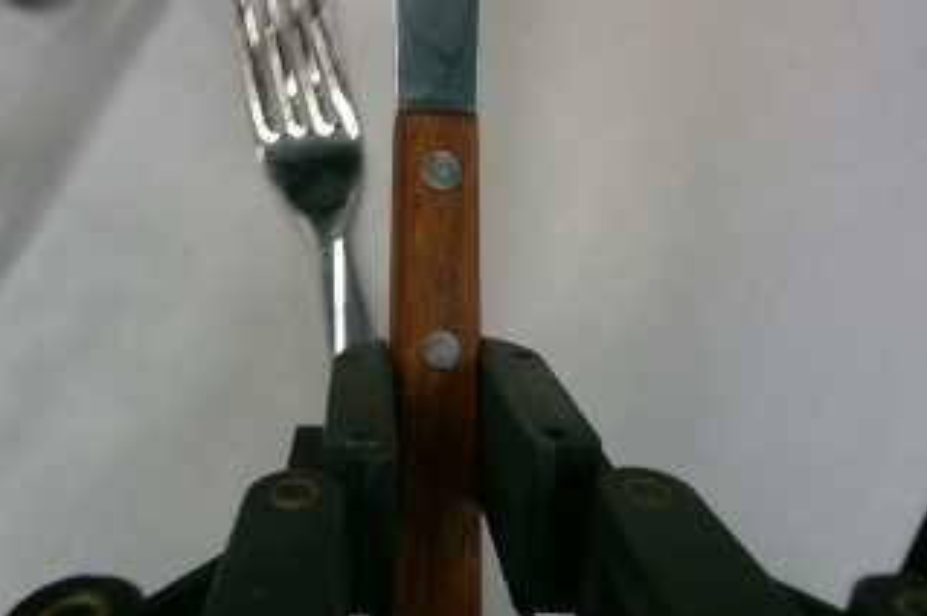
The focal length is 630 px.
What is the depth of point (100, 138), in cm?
15.0
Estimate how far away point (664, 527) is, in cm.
6.1
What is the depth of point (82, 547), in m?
0.139
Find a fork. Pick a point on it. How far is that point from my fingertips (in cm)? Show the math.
Where the fingertips would meet: at (434, 391), depth: about 11.4 cm
Fork: at (309, 138), depth: about 15.1 cm
Forward = object depth - fingertip depth = 15.1 - 11.4 = 3.7 cm
Right of the fingertips: about -2.7 cm
Down from the fingertips: about -5.8 cm
Straight-line distance = sqrt(forward^2 + right^2 + down^2) = sqrt(3.7^2 + (-2.7)^2 + (-5.8)^2) = 7.4 cm
